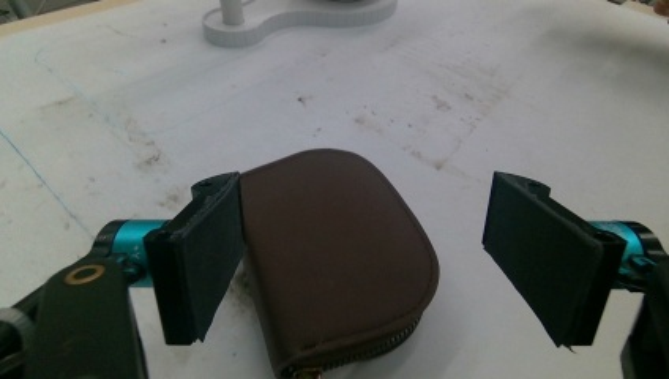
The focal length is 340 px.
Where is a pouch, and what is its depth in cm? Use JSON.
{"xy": [343, 264], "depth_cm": 14.6}
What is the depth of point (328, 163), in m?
0.19
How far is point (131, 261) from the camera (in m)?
0.08
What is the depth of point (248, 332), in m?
0.16
